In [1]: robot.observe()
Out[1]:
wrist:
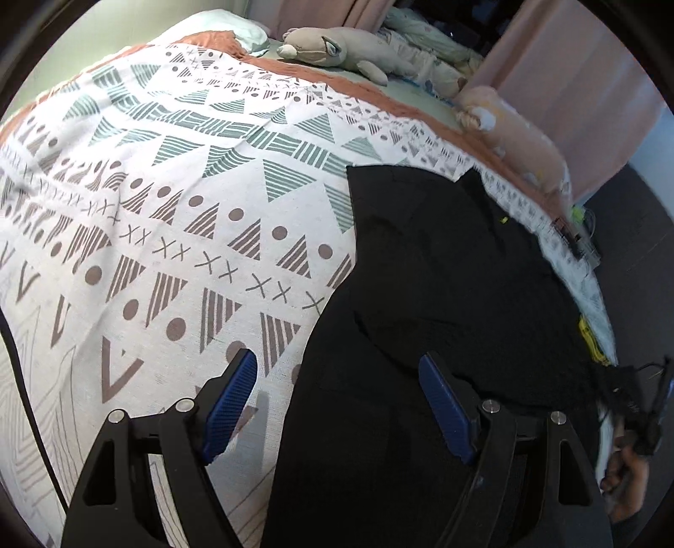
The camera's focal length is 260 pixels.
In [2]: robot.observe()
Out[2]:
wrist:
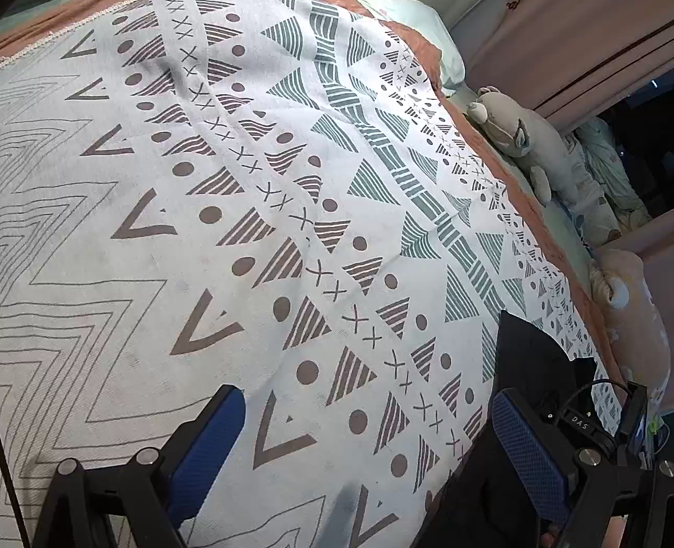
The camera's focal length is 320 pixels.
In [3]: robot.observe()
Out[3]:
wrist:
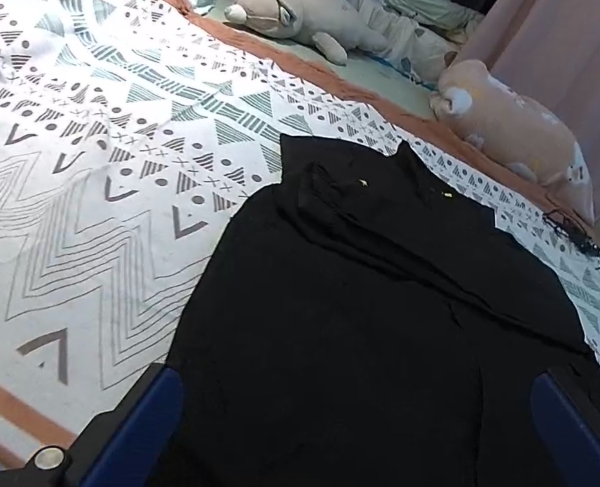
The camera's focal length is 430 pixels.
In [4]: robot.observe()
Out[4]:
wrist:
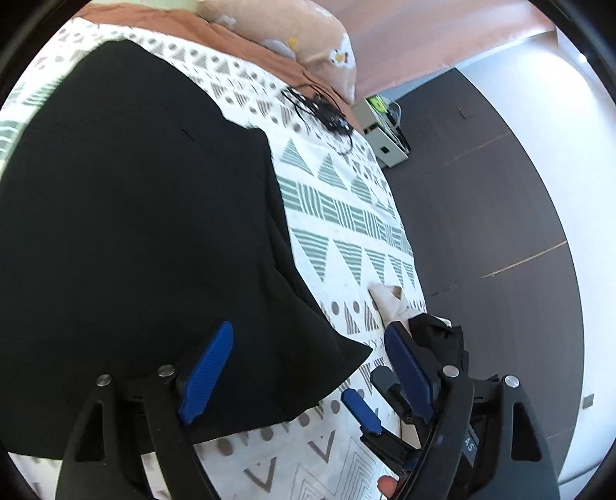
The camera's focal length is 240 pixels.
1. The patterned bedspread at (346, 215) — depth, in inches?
16.0 inches.
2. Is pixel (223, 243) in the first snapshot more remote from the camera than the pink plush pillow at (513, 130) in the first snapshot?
Nope.
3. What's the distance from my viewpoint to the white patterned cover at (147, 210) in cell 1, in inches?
7.5 inches.
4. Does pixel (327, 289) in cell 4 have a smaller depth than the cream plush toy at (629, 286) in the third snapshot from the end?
Yep.
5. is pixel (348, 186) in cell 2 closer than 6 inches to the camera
Nope.
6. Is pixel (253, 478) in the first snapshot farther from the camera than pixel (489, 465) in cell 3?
Nope.
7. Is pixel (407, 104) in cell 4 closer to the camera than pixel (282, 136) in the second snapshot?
Nope.
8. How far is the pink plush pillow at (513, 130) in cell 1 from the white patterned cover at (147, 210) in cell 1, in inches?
40.9 inches.
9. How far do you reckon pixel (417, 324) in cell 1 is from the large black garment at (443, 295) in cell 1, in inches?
2.1 inches.
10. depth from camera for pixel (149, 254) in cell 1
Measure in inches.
6.8 inches.
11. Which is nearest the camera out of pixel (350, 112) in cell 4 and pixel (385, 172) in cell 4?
Pixel (350, 112) in cell 4.
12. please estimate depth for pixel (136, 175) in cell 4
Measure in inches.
5.9 inches.
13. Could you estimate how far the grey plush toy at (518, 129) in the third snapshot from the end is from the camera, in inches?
29.7 inches.
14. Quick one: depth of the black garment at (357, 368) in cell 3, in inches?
13.2 inches.
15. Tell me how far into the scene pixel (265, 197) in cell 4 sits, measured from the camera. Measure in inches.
10.2 inches.
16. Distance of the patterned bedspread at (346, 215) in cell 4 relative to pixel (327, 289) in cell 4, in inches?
6.4 inches.
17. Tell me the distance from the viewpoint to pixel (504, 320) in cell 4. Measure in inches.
35.1 inches.
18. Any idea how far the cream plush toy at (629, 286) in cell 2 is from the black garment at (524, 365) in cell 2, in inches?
31.1 inches.
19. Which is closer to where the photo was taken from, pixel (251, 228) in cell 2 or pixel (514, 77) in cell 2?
Pixel (251, 228) in cell 2.
